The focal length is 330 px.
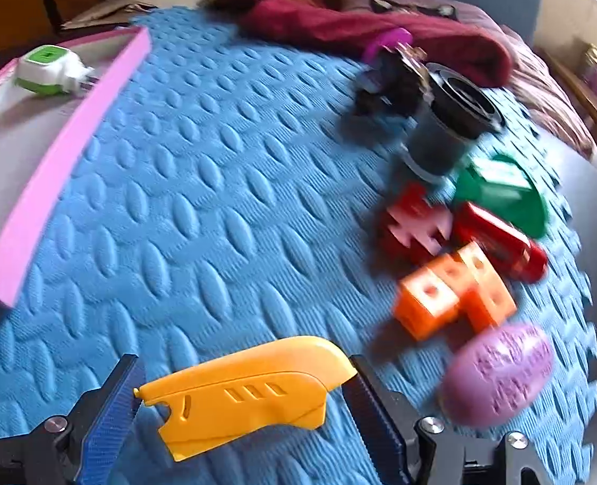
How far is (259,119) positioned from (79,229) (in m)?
0.14

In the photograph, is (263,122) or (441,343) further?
(263,122)

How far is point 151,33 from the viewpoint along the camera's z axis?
0.32 m

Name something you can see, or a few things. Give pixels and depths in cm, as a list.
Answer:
- yellow plastic cutter (250, 390): 9.0 cm
- dark cup (446, 127): 17.0 cm
- blue foam mat (207, 196): 17.5 cm

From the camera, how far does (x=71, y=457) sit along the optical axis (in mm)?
51

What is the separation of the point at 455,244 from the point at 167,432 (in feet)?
0.55

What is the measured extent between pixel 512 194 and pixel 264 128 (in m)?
0.17

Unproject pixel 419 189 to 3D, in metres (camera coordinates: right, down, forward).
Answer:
(0.071, -0.031, 0.179)

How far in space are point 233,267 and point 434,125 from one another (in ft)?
0.47

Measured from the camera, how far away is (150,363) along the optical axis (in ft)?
0.40

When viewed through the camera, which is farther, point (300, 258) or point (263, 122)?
point (263, 122)

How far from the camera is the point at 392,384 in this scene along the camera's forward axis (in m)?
0.13

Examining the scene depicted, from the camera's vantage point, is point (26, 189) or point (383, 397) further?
point (26, 189)

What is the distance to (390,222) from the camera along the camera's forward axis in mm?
166

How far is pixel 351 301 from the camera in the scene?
152mm

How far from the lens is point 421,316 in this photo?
130mm

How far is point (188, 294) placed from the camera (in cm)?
14.2

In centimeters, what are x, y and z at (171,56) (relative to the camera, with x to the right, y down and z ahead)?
(-12.0, -19.4, 27.6)
